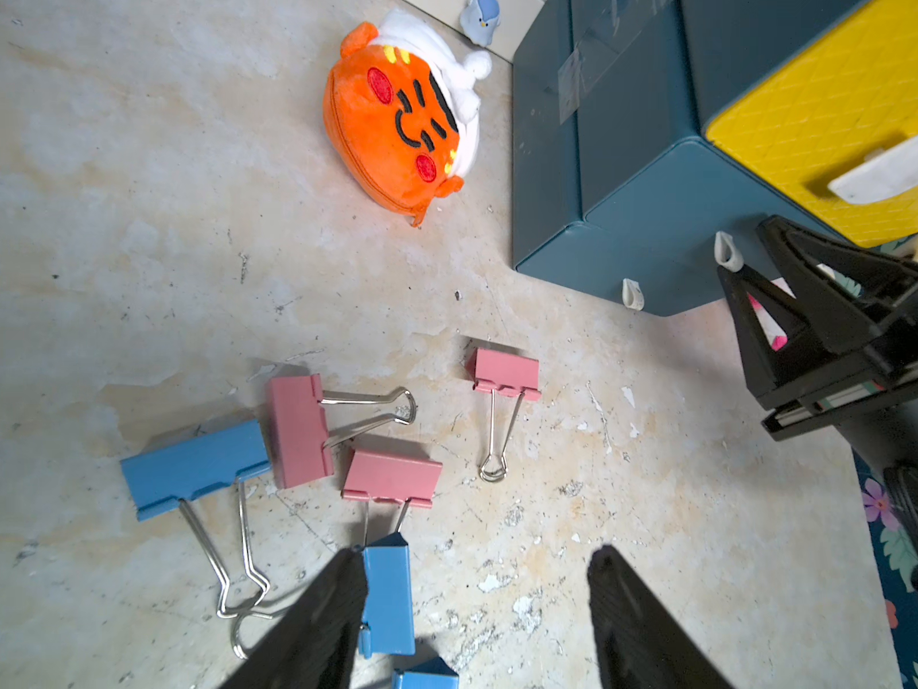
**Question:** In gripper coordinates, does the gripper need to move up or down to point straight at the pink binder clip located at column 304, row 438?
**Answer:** down

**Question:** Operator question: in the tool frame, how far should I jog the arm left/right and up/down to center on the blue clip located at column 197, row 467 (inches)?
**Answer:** 5.0 inches to the left, 1.3 inches down

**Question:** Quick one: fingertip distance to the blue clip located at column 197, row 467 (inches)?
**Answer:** 5.8 inches

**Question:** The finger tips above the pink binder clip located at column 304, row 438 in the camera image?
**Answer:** no

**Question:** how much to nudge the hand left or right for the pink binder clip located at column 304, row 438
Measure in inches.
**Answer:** 3.6 inches to the left

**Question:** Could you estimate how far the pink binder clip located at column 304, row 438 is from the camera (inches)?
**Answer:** 7.6 inches

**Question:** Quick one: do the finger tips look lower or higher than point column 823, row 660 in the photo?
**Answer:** higher

